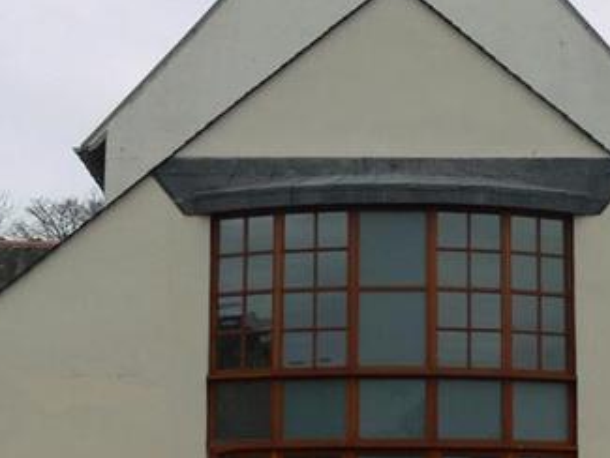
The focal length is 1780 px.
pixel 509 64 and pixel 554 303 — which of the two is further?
pixel 509 64

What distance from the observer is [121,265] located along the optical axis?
18353mm

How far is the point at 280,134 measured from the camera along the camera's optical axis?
18717 mm

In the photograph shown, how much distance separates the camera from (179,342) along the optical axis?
59.4 ft

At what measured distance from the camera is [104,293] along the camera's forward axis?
60.2ft

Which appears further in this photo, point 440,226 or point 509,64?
point 509,64

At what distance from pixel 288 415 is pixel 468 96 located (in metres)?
3.88

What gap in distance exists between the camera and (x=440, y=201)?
17.6 m

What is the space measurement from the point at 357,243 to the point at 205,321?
177 centimetres

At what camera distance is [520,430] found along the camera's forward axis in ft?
57.8

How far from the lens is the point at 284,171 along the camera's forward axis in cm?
1850

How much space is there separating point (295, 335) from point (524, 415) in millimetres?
2416

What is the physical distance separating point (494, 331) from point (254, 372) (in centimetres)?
242

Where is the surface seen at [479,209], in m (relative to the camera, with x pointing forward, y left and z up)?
(17.72, -1.74, 0.20)

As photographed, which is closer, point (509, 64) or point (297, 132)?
point (297, 132)

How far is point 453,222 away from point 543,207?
942 millimetres

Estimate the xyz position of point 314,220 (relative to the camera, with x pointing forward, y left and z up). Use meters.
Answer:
(17.83, -0.09, 0.08)

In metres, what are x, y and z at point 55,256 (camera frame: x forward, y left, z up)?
(18.38, 2.55, -0.28)

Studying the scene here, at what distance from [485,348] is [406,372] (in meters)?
0.84

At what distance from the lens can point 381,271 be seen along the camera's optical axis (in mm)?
17654

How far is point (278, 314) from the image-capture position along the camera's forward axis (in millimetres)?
17710
